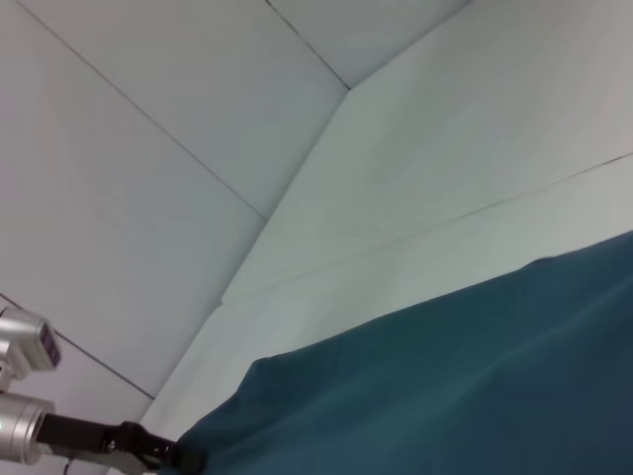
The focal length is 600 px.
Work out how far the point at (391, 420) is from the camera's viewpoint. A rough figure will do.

44 centimeters

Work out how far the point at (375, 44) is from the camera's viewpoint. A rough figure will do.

125 centimeters

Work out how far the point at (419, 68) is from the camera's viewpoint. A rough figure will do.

107 centimeters

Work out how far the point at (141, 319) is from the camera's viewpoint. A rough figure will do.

100 centimeters

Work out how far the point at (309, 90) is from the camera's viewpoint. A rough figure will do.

132 centimeters

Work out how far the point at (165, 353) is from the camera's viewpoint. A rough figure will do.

101 centimeters

